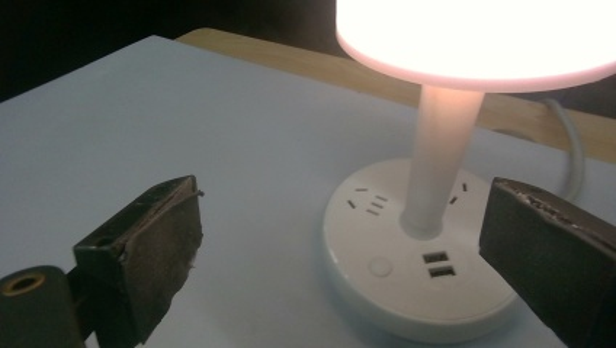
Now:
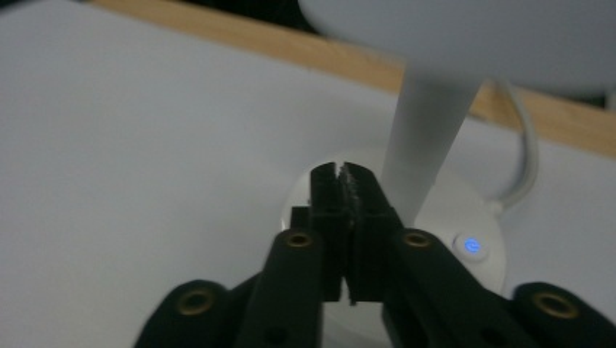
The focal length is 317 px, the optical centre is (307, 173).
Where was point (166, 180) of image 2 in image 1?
[232, 180]
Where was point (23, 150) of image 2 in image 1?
[127, 153]
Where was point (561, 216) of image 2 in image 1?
hidden
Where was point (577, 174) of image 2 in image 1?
out of view
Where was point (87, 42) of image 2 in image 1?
[176, 70]
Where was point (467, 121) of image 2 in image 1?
[510, 139]
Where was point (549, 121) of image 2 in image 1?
[606, 142]
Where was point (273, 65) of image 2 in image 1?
[328, 88]
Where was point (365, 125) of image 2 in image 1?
[408, 141]
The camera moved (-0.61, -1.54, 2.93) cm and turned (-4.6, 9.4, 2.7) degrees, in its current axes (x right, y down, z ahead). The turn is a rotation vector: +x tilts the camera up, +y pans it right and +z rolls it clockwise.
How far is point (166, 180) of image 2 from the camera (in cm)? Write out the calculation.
In image 1: (232, 180)
Lens distortion: small
Corrected for the turn = (232, 180) rotated by (4.6, -9.4, -2.7) degrees = (174, 159)
Disparity in y = 159 - 180 = -21 px
Pixels from centre = 159 - 173 = -14 px
Depth = (focal length * move down - pixels from centre * move ahead) / disparity = (317 * (-1.54) - (-14) * 2.93) / (-21) = (-488.18 - (-41.02)) / (-21) = -447.16 / (-21) = 21.3 cm
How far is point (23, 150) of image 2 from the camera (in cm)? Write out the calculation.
In image 1: (127, 153)
Lens distortion: small
Corrected for the turn = (127, 153) rotated by (4.6, -9.4, -2.7) degrees = (47, 134)
Disparity in x = 47 - 23 = 24 px
Pixels from centre = 47 - 307 = -260 px
Depth = (focal length * move right - pixels from centre * move ahead) / disparity = (317 * (-0.61) - (-260) * 2.93) / 24 = (-193.37 - (-761.8)) / 24 = 568.43 / 24 = 23.7 cm
